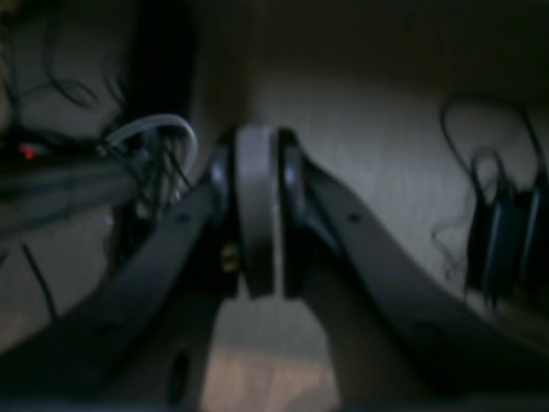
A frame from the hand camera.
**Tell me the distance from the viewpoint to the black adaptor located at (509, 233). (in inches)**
approximately 18.6 inches

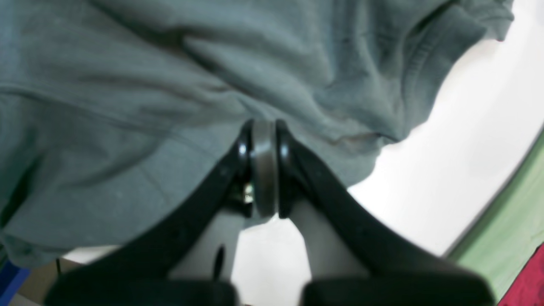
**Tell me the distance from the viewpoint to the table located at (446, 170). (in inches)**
approximately 8.6 inches

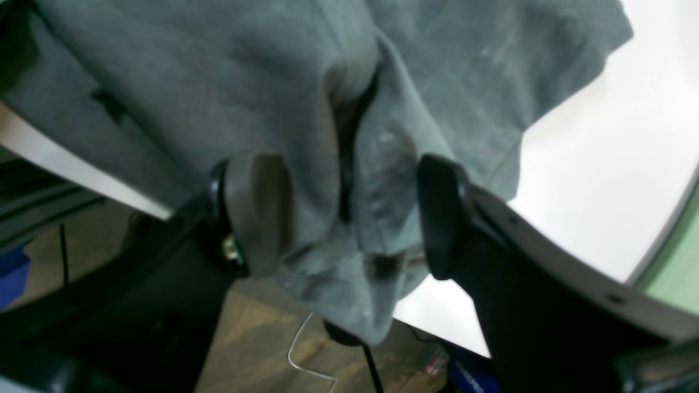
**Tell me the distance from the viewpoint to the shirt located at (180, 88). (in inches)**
approximately 4.0 inches

